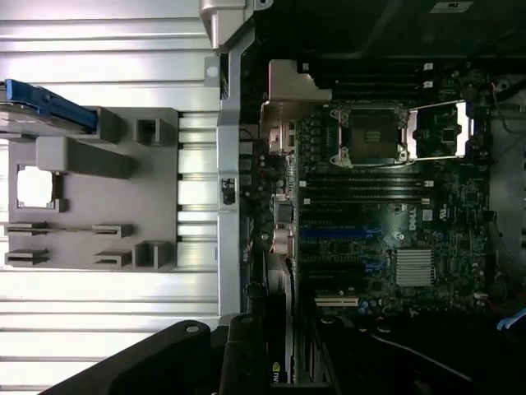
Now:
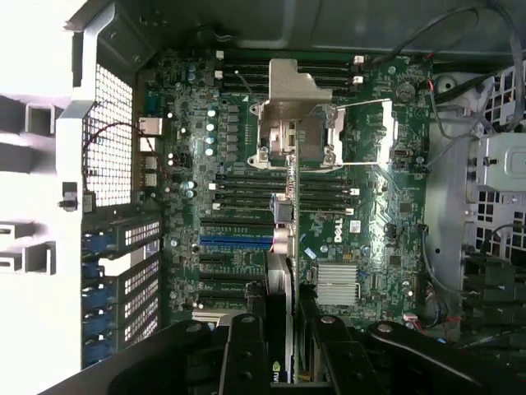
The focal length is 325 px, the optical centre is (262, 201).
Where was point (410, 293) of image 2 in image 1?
[481, 273]
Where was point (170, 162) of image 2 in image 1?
[262, 163]
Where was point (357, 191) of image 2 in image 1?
[431, 183]
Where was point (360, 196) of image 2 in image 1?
[433, 187]
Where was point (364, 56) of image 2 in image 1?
[433, 63]
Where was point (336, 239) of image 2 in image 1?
[411, 227]
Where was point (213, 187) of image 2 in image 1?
[303, 184]
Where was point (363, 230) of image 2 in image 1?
[435, 218]
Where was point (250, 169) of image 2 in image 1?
[332, 167]
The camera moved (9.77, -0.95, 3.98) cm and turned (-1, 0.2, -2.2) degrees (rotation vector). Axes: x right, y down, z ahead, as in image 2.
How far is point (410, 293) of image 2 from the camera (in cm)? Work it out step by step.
Match in image 1: (481, 273)
Lens distortion: small
Without the rotation = (481, 273) rotated by (1, -0.2, 2.2) degrees = (476, 275)
Parallax in x = 476 − 410 = 66 px
Pixels from centre = 476 − 262 = 214 px
Depth = (focal length × move right − pixels from centre × move ahead) / parallax = (325 × 9.77 − 214 × 3.98) / 66 = (3175.25 − 851.72) / 66 = 2323.53 / 66 = 35.2 cm
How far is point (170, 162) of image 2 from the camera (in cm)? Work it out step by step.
Match in image 1: (262, 163)
Lens distortion: small
Without the rotation = (262, 163) rotated by (1, -0.2, 2.2) degrees = (262, 157)
Parallax in x = 262 − 170 = 92 px
Pixels from centre = 262 − 262 = 0 px
Depth = (focal length × move right − pixels from centre × move ahead) / parallax = (325 × 9.77 − 0 × 3.98) / 92 = (3175.25 − 0) / 92 = 3175.25 / 92 = 34.5 cm
